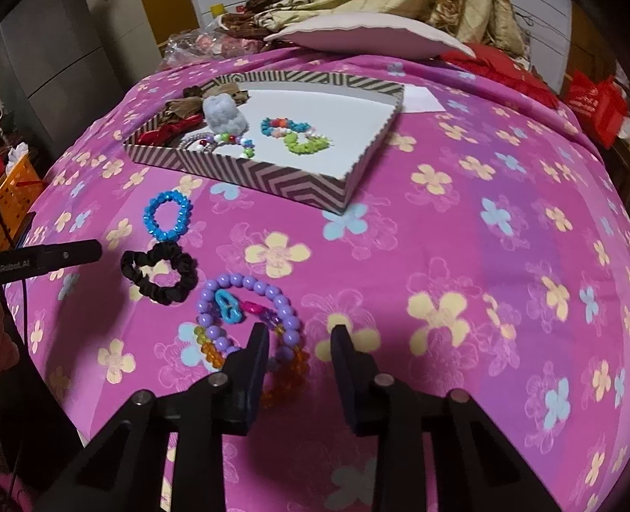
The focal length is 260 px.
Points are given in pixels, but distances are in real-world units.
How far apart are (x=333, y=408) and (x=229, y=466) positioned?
0.238 ft

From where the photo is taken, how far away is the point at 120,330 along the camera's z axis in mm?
153

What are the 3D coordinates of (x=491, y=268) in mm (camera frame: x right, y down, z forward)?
(136, 8, 161)

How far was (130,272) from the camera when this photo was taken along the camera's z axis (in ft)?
0.554

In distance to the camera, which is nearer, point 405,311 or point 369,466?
point 369,466

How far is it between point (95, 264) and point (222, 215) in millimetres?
156

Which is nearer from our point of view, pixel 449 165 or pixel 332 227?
pixel 332 227

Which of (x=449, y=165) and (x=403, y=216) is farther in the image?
(x=449, y=165)

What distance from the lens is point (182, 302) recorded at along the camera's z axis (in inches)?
6.49

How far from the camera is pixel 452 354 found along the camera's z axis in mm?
132

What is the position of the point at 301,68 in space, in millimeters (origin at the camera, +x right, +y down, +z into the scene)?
(-18, -373, 406)

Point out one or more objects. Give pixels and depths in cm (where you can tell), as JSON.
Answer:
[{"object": "pink flowered cloth", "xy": [474, 231], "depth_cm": 18.1}, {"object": "purple bead bracelet", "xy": [248, 310]}, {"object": "amber bead bracelet", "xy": [296, 372]}]

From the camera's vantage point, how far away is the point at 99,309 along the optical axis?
0.540ft

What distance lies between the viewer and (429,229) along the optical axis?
18.4 cm

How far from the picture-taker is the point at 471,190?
0.676 ft

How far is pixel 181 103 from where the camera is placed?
278 millimetres

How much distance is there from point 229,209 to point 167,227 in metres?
0.064

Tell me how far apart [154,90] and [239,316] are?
772mm
